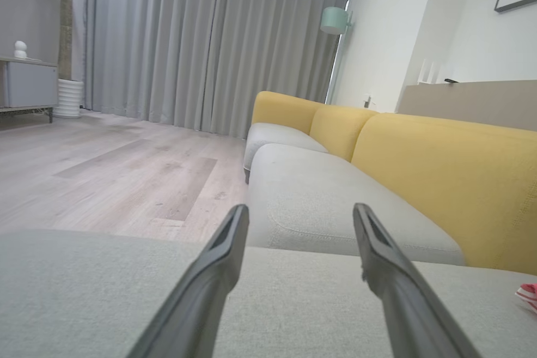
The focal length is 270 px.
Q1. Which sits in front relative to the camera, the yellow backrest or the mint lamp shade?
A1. Looks like the yellow backrest.

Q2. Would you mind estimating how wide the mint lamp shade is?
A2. It's about 1.0 ft across.

